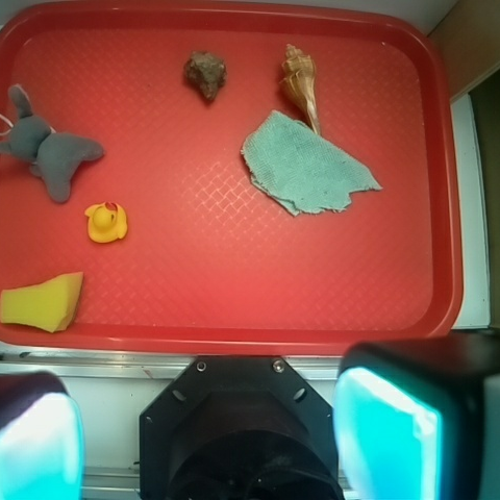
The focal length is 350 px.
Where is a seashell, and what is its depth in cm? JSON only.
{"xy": [300, 86], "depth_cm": 27.8}
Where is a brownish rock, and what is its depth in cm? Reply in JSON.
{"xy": [206, 74], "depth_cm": 26.9}
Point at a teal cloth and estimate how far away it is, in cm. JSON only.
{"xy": [302, 164], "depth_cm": 28.3}
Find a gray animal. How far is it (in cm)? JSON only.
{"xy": [45, 151], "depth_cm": 25.5}
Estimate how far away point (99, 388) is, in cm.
27.3
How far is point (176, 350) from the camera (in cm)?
26.5
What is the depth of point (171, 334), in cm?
26.8
